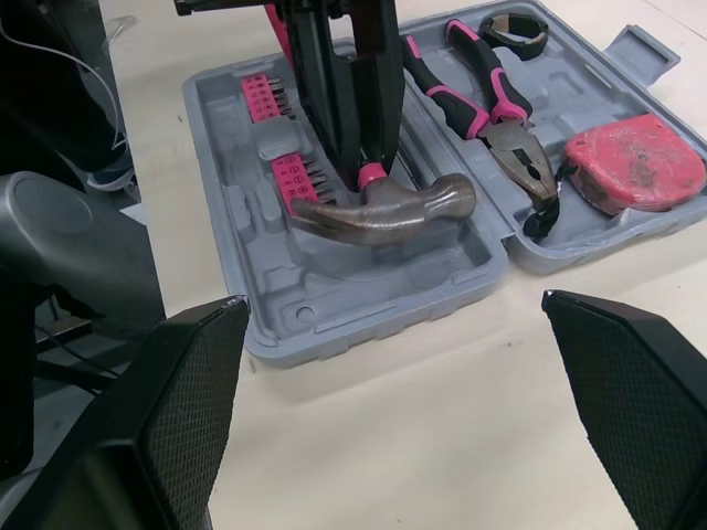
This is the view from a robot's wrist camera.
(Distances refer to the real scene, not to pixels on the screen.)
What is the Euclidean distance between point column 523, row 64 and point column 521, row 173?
98 mm.

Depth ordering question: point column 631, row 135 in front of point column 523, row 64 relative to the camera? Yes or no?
Yes.

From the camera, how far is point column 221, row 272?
213 mm.

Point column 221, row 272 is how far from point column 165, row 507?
161 mm.

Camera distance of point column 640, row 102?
246 mm.

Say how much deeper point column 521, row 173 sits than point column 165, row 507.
164 mm.

